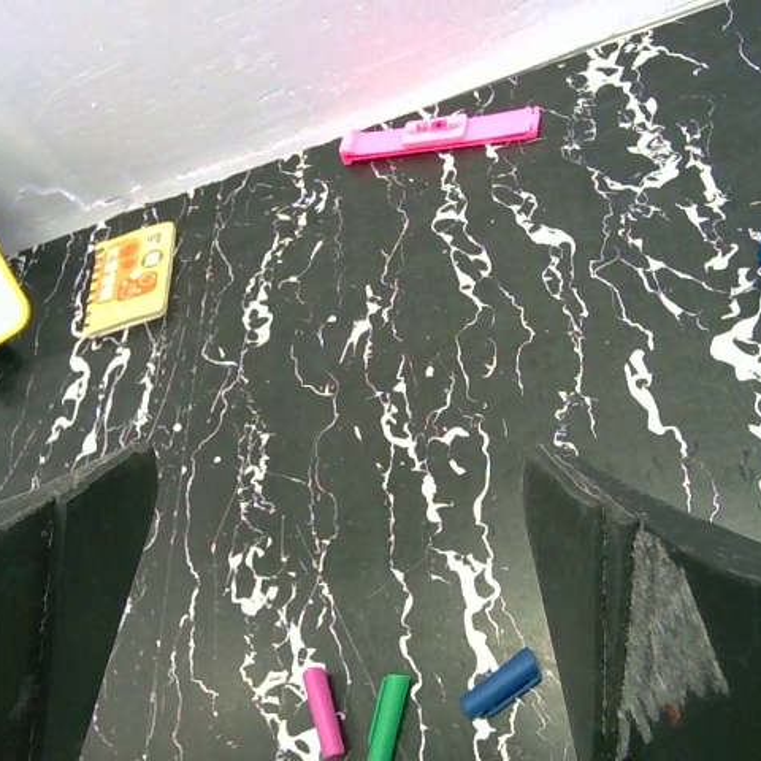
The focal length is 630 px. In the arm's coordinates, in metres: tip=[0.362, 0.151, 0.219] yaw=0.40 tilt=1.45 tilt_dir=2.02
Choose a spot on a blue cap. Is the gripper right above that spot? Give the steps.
Blue cap: at (492, 696)
Spot straight below the gripper: (506, 616)
Gap right in the picture ≈ -0.010 m
Gap up in the picture ≈ -0.036 m
Picture right, in the arm's axes = (cos(yaw), sin(yaw)) = (cos(0.40), sin(0.40)) = (0.921, 0.389)
Picture up, in the arm's axes = (-sin(yaw), cos(yaw)) = (-0.389, 0.921)
Move = gap right × picture right + gap up × picture up = -0.010 × (0.921, 0.389) + (-0.036) × (-0.389, 0.921) = (0.005, -0.037) m
Goal = tip + move = (0.362, 0.151) + (0.005, -0.037) = (0.367, 0.114) m
Distance to move = √(0.005² + (-0.037)²) = 0.037 m
Lined up (within 0.02 m)? 0.037 ≥ 0.02, so no
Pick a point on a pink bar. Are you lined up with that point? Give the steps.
Pink bar: at (443, 133)
Spot straight below the gripper: (506, 616)
Gap right in the picture ≈ 0.000 m
Gap up in the picture ≈ 0.353 m
Picture right, in the arm's axes = (cos(yaw), sin(yaw)) = (cos(0.40), sin(0.40)) = (0.921, 0.389)
Picture up, in the arm's axes = (-sin(yaw), cos(yaw)) = (-0.389, 0.921)
Move = gap right × picture right + gap up × picture up = 0.000 × (0.921, 0.389) + 0.353 × (-0.389, 0.921) = (-0.137, 0.325) m
Goal = tip + move = (0.362, 0.151) + (-0.137, 0.325) = (0.225, 0.476) m
Distance to move = √((-0.137)² + 0.325²) = 0.353 m
Lined up (within 0.02 m)? 0.353 ≥ 0.02, so no
